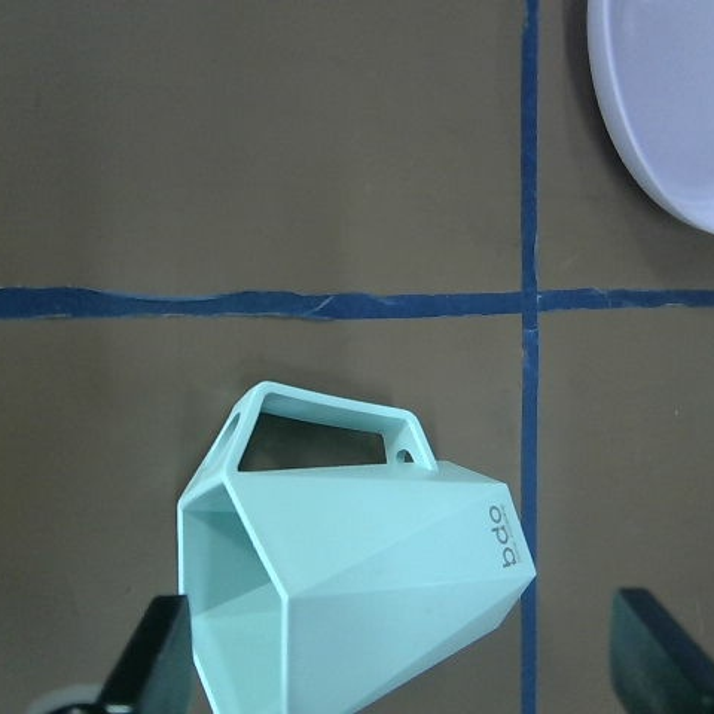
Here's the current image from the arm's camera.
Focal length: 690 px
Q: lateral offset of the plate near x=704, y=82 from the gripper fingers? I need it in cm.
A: 17.9 cm right
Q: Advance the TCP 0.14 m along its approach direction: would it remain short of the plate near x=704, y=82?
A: yes
